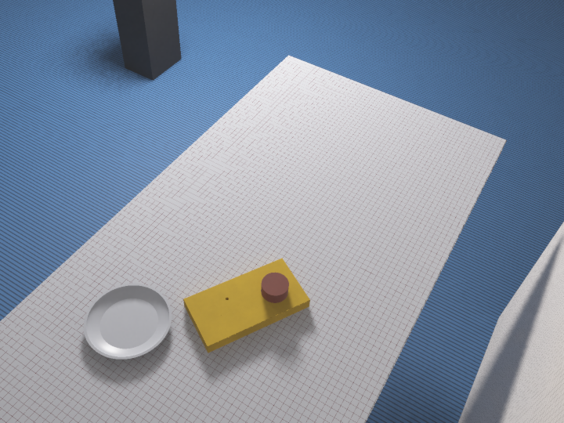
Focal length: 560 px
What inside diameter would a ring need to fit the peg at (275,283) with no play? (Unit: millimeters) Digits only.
52

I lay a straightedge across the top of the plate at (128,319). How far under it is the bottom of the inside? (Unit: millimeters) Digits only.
12

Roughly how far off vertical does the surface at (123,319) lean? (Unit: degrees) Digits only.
90

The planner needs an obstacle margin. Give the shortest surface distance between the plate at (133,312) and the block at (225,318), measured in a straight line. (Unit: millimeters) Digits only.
26

